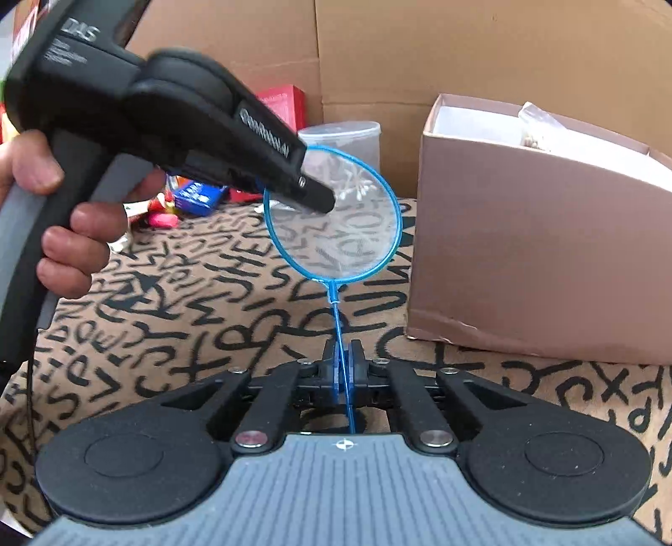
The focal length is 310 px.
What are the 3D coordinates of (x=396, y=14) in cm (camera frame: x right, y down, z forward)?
(5.9, -29.4, 26.7)

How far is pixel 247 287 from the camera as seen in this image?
0.231m

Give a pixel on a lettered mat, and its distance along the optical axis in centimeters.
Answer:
(189, 315), 20.6 centimeters

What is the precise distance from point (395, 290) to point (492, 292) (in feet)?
0.284

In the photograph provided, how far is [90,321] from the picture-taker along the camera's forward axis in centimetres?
20.3

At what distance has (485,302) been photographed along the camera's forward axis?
149 mm

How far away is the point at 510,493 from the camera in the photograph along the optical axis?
1.46 inches

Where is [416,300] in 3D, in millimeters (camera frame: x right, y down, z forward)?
(38, 15, 164)

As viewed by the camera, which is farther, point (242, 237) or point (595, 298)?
point (242, 237)

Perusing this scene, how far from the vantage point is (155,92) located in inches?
2.79

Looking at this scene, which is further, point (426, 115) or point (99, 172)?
point (426, 115)

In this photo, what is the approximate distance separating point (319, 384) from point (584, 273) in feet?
0.426

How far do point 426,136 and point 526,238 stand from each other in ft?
0.204

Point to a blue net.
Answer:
[336, 219]

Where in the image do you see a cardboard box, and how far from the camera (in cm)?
(538,252), 12.3 cm

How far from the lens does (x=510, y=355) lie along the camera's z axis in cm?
16.3

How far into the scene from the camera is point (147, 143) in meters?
0.102

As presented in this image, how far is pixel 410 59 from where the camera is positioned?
0.974 ft

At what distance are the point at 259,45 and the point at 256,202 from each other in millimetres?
220

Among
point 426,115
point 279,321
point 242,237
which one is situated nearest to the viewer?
point 279,321
